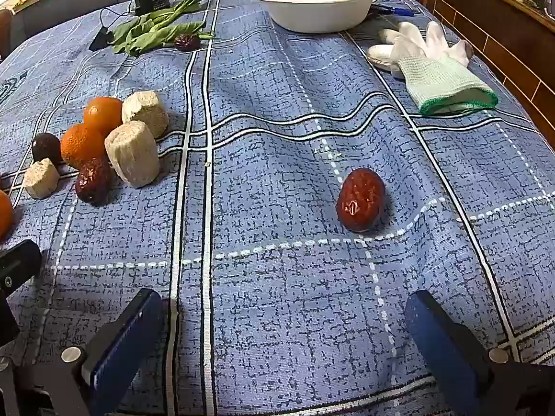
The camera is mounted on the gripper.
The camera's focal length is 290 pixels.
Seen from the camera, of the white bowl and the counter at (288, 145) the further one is the white bowl.
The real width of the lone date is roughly 2 centimetres.
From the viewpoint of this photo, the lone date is 12 centimetres away.
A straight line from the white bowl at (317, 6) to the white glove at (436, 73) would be 12 centimetres long.
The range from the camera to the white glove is 18 centimetres.
